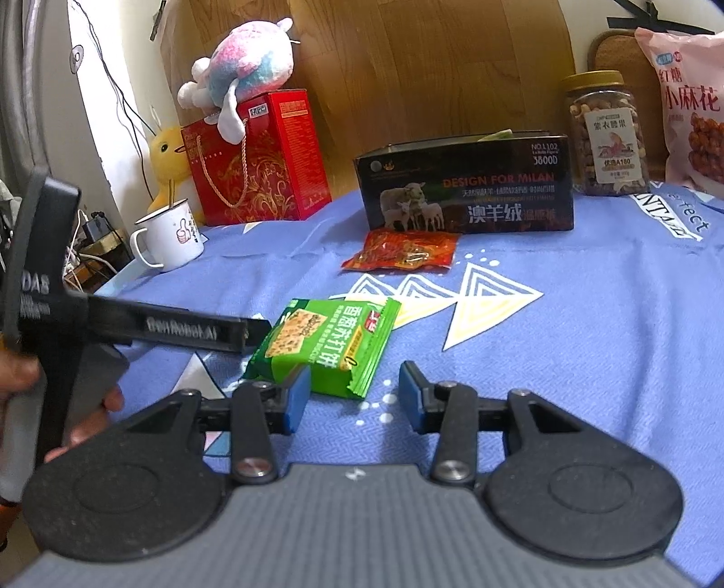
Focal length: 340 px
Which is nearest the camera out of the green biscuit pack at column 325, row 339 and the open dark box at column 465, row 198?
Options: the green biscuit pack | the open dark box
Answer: the green biscuit pack
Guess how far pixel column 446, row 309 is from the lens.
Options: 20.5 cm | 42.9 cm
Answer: 20.5 cm
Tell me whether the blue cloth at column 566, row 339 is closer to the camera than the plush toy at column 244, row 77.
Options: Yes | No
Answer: Yes
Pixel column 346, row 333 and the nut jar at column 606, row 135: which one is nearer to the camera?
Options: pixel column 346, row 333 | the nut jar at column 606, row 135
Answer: pixel column 346, row 333
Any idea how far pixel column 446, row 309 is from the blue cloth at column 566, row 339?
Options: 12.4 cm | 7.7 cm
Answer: 7.7 cm
